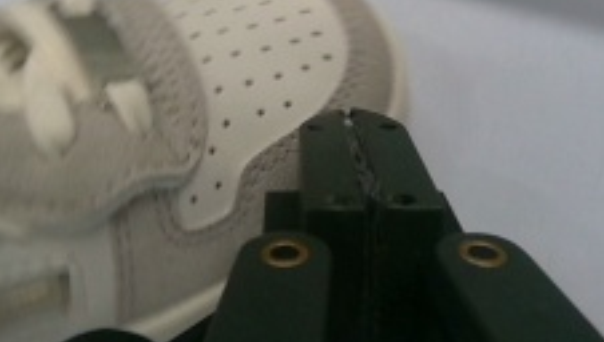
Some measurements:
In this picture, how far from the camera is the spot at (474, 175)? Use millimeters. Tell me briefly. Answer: In camera coordinates, the spot at (474, 175) has a depth of 137 mm.
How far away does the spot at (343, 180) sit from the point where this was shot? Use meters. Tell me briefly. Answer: From the lens, the spot at (343, 180) is about 0.085 m away.
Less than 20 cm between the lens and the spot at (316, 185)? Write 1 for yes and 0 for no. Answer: 1
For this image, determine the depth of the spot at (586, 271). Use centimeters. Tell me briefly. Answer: The camera is separated from the spot at (586, 271) by 12.3 cm.
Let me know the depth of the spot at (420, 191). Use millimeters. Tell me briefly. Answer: Seen from the camera, the spot at (420, 191) lies at a depth of 81 mm.
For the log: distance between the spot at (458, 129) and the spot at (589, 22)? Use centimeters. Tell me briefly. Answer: The estimated distance from the spot at (589, 22) to the spot at (458, 129) is 5.1 cm.
